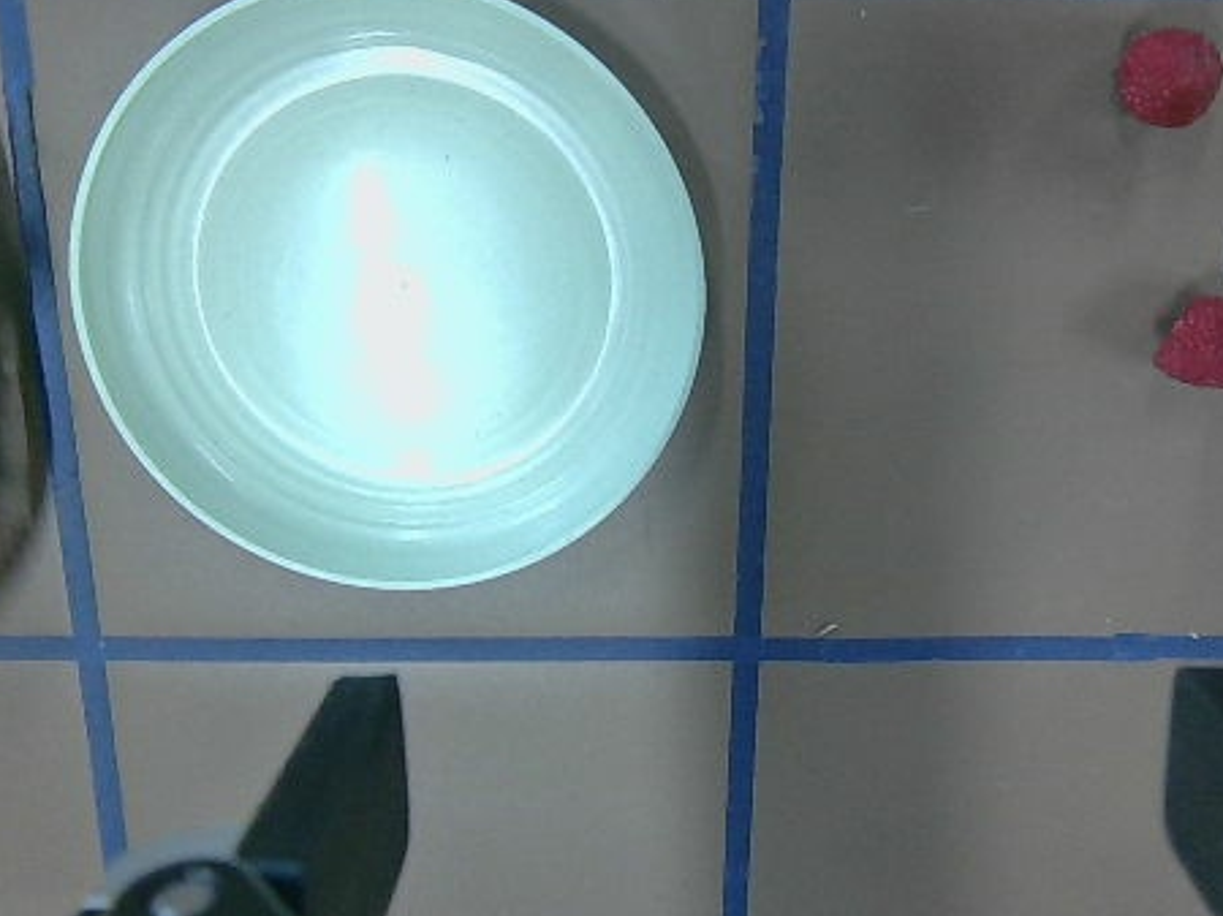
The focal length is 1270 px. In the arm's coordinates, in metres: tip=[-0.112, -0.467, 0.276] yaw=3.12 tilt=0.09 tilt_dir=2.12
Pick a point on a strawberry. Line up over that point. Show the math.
Strawberry: at (1170, 69)
Going straight down, the gripper lands at: (706, 288)
Error right in the image: about 0.141 m
Error up in the image: about 0.065 m
Image right, in the arm's axes = (cos(yaw), sin(yaw)) = (cos(3.12), sin(3.12)) = (-1.000, 0.022)
Image up, in the arm's axes = (-sin(yaw), cos(yaw)) = (-0.022, -1.000)
Move = error right * image right + error up * image up = 0.141 * (-1.000, 0.022) + 0.065 * (-0.022, -1.000) = (-0.142, -0.062) m
Goal = tip + move = (-0.112, -0.467) + (-0.142, -0.062) = (-0.254, -0.529) m
Length of the move = sqrt((-0.142)^2 + (-0.062)^2) = 0.155 m
Lined up before the move (within 0.02 m)? 0.155 >= 0.02, so no
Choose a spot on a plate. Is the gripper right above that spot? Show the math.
Plate: at (390, 300)
Going straight down, the gripper lands at: (706, 288)
Error right in the image: about -0.103 m
Error up in the image: about -0.003 m
Image right, in the arm's axes = (cos(yaw), sin(yaw)) = (cos(3.12), sin(3.12)) = (-1.000, 0.022)
Image up, in the arm's axes = (-sin(yaw), cos(yaw)) = (-0.022, -1.000)
Move = error right * image right + error up * image up = -0.103 * (-1.000, 0.022) + (-0.003) * (-0.022, -1.000) = (0.103, 0.001) m
Goal = tip + move = (-0.112, -0.467) + (0.103, 0.001) = (-0.009, -0.466) m
Length of the move = sqrt(0.103^2 + 0.001^2) = 0.103 m
Lined up (within 0.02 m)? 0.103 >= 0.02, so no
